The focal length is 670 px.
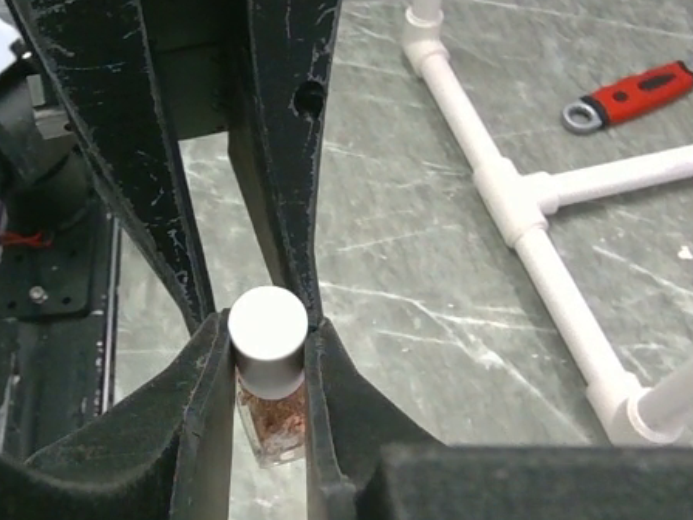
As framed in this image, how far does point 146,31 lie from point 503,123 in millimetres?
511

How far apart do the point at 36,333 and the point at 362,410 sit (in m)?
0.441

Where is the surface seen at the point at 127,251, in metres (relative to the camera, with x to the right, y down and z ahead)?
(-0.171, -0.007, 0.512)

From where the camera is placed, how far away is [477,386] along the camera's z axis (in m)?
0.469

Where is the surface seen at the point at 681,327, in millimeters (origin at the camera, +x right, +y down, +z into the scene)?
(238, 48, 499)

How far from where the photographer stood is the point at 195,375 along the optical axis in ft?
0.345

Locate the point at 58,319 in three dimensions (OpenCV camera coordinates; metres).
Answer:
(-0.211, 0.043, 0.475)

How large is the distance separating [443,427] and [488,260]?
5.41 inches

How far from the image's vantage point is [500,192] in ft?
1.706

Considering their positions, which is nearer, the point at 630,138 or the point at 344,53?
the point at 630,138

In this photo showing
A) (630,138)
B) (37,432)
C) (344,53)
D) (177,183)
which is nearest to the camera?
(177,183)

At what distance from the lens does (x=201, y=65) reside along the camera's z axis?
5.68 inches

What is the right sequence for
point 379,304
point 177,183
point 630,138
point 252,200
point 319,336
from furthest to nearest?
1. point 630,138
2. point 379,304
3. point 252,200
4. point 177,183
5. point 319,336

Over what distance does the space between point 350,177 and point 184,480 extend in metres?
0.493

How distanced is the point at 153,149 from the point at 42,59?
0.095ft

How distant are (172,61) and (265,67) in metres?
0.021

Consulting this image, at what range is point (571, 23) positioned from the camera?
0.670 metres

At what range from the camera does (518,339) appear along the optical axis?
488 millimetres

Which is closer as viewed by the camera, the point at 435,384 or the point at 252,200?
the point at 252,200

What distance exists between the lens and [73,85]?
12.5 cm

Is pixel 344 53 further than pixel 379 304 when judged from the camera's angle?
Yes

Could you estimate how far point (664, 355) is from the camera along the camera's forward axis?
48.8 cm

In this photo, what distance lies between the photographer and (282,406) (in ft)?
0.494
